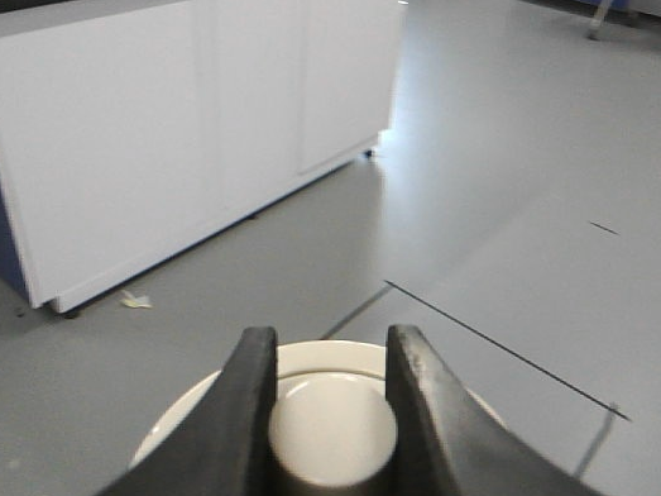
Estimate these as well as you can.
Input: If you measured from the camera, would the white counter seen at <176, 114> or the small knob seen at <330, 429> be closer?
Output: The small knob.
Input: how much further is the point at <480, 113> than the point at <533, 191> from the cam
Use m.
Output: 0.55 m.
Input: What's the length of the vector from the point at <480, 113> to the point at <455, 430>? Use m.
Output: 2.86 m.
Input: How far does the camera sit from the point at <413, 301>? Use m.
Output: 1.70 m.
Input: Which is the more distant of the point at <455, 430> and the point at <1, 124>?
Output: The point at <1, 124>.
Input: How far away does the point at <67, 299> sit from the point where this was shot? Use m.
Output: 1.53 m.
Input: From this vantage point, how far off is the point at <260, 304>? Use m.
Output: 1.65 m.
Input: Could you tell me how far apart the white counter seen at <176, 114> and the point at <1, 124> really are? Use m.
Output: 0.42 m.
